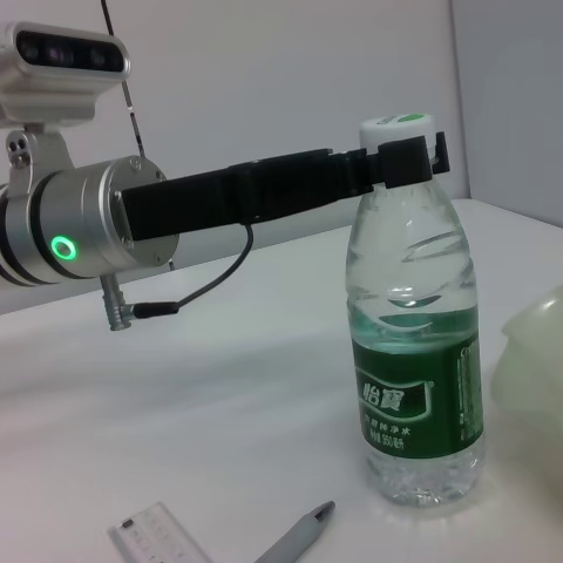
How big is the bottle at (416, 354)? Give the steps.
Physical size ≈ 18.2 cm
Edge pixels: (396, 116), (429, 506)
Size in pixels = √((429 - 396)² + (506 - 116)²) = 391 px
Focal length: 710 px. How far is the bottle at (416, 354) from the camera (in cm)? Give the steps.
Distance from the camera = focal length × physical size / size in pixels = 710 × 18.2 / 391 = 33.0 cm
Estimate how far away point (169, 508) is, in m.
0.371
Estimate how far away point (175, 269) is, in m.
0.806
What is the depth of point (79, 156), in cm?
73.7
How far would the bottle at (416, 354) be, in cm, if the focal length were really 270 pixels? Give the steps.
Distance from the camera = focal length × physical size / size in pixels = 270 × 18.2 / 391 = 12.6 cm
